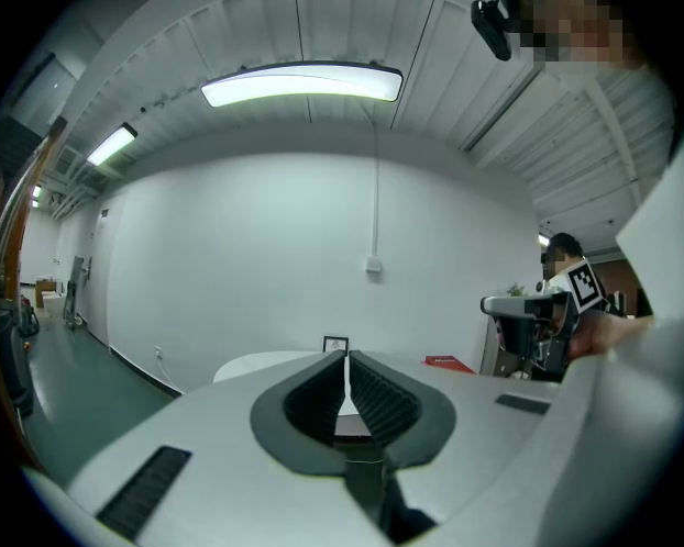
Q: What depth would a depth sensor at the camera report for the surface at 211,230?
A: 1.032m from the camera.
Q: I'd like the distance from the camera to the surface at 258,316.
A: It's 0.996m away.
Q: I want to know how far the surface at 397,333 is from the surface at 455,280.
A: About 0.581m.
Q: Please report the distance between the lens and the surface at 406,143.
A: The surface at 406,143 sits about 1.177m away.
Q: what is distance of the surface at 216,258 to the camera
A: Maybe 1.015m.
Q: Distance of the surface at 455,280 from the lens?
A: 1.079m.
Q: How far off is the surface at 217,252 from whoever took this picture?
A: Estimated at 1.020m.
